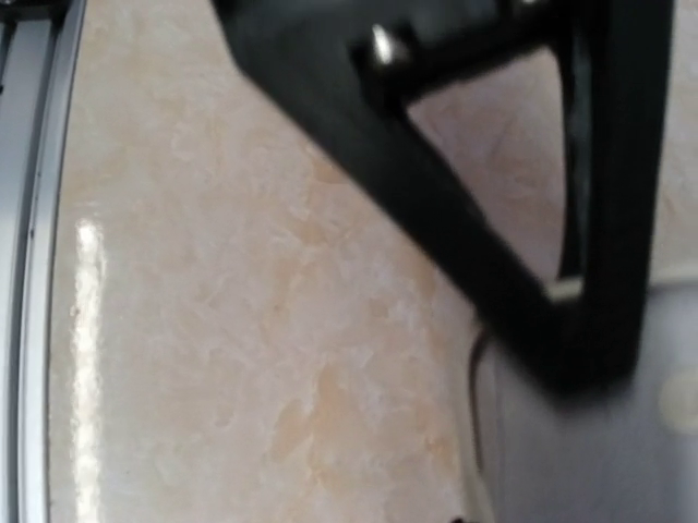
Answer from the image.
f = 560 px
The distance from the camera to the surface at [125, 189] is 273 millimetres.
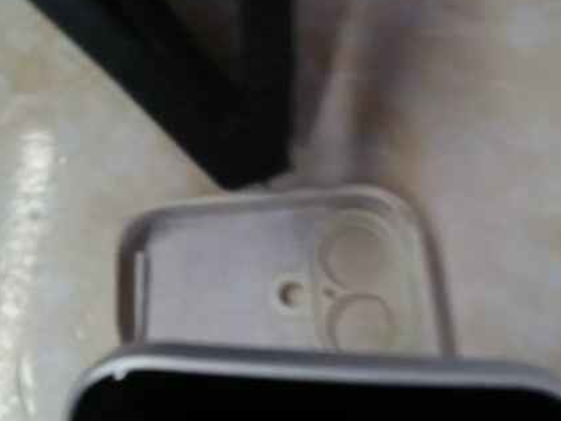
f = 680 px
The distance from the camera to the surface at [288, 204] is 174 millimetres.
